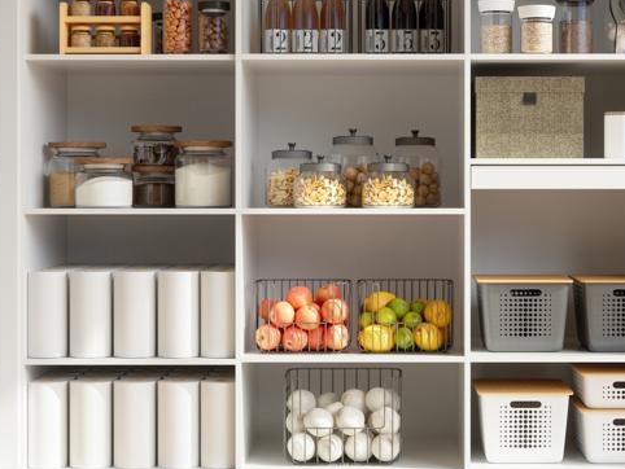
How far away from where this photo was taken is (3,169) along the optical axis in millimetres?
3971

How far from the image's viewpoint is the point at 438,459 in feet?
14.0

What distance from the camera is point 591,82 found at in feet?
14.8

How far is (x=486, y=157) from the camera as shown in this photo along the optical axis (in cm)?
408

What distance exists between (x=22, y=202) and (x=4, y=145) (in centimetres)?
20

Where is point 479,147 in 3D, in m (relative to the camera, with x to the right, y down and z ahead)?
(0.56, -0.30, 4.07)

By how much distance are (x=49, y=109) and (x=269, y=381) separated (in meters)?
1.29

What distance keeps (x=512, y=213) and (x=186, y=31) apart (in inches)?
55.4

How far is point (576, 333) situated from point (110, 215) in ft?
5.85

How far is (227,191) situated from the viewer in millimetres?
4138

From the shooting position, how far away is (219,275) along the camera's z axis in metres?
4.08

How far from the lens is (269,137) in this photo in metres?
4.57

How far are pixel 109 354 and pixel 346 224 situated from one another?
102cm

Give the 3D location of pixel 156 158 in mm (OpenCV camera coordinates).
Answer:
(-541, -263, 4185)

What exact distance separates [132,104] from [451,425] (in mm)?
1714

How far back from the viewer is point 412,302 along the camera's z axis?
4.19m

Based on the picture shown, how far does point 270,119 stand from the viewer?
457 centimetres

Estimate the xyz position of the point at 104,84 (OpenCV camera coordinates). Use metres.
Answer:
(-0.79, -0.57, 4.57)
